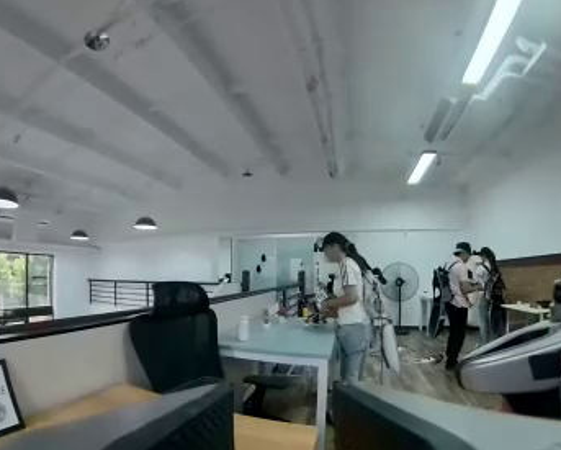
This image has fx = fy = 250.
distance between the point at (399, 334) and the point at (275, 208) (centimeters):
385
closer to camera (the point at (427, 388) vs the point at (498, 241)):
point at (427, 388)
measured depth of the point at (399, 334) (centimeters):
416
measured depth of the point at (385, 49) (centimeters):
237
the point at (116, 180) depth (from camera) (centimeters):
555
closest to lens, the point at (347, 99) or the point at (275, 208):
point at (347, 99)
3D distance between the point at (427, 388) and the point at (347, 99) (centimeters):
372
